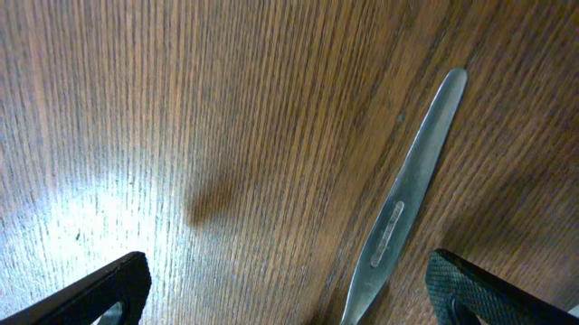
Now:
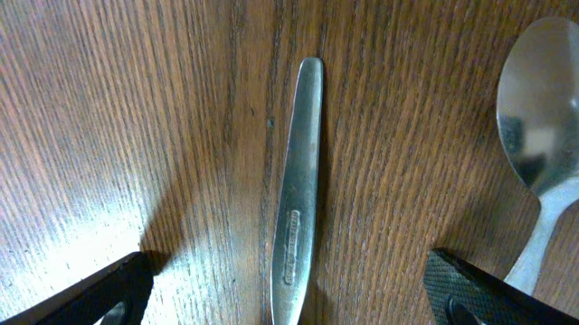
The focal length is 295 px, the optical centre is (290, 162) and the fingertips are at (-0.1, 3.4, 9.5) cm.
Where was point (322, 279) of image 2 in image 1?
[395, 272]
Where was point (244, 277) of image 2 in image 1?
[321, 254]
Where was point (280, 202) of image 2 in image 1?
[390, 190]
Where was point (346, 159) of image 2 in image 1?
[455, 166]
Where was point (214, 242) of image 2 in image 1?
[307, 215]
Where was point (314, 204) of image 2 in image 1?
[420, 200]
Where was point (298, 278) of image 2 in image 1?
[383, 264]
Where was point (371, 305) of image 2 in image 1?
[426, 307]
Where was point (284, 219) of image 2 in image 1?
[389, 207]
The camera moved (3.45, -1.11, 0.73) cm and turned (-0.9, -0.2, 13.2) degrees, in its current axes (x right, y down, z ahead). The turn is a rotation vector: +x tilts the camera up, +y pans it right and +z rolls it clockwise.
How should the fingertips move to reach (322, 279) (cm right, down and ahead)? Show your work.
Match in image 1: (395, 272)
Lens distortion: small
Corrected for the turn = (395, 272) rotated by (0.9, 0.2, -13.2) degrees = (417, 240)
Disparity in x = 417 - 322 = 95 px
Pixels from centre = 417 - 290 = 127 px
Depth = (focal length * move right - pixels from centre * move ahead) / disparity = (295 * 3.45 - 127 * 0.73) / 95 = (1017.75 - 92.71) / 95 = 925.04 / 95 = 9.7 cm
Right of the camera = (x - centre x) * depth / focal length = (322 - 290) * 9.7 / 295 = 1.1 cm
Down from the camera = (y - centre y) * depth / focal length = (279 - 162) * 9.7 / 295 = 3.8 cm
Offset = (right, down, depth) - fingertips = (1.1, 3.8, 9.7) - (-0.1, 3.4, 9.5) = (1.2, 0.4, 0.2) cm
Would the fingertips close on that exact spot? yes
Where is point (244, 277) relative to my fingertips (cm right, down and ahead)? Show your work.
Match in image 1: (321, 254)
Lens distortion: small
Corrected for the turn = (321, 254) rotated by (0.9, 0.2, -13.2) degrees = (341, 239)
Disparity in x = 341 - 244 = 97 px
Pixels from centre = 341 - 290 = 51 px
Depth = (focal length * move right - pixels from centre * move ahead) / disparity = (295 * 3.45 - 51 * 0.73) / 97 = (1017.75 - 37.23) / 97 = 980.52 / 97 = 10.1 cm
Right of the camera = (x - centre x) * depth / focal length = (244 - 290) * 10.1 / 295 = -1.6 cm
Down from the camera = (y - centre y) * depth / focal length = (277 - 162) * 10.1 / 295 = 3.9 cm
Offset = (right, down, depth) - fingertips = (-1.6, 3.9, 10.1) - (-0.1, 3.4, 9.5) = (-1.5, 0.5, 0.6) cm
Would the fingertips close on that exact spot? yes
